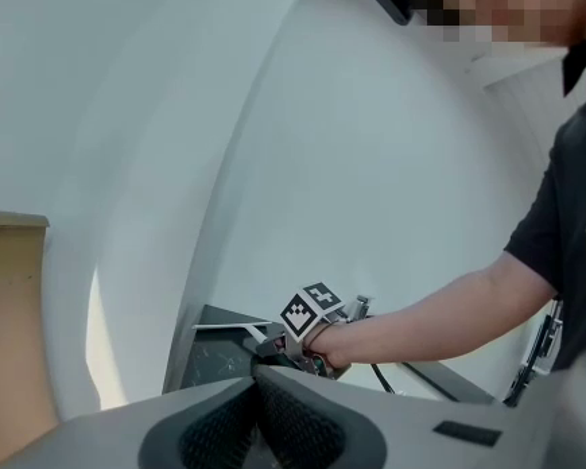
Input: How far away from the viewer does pixel x=381, y=225 sit? (in centimeters)
Output: 72.2 cm
Input: Now determine: pixel x=66, y=243 or pixel x=388, y=299, which is farther from the camera?
Output: Pixel x=388, y=299
Input: Work out how far pixel x=381, y=225 is from pixel x=66, y=243. (in centimeters)
Output: 87.0 cm
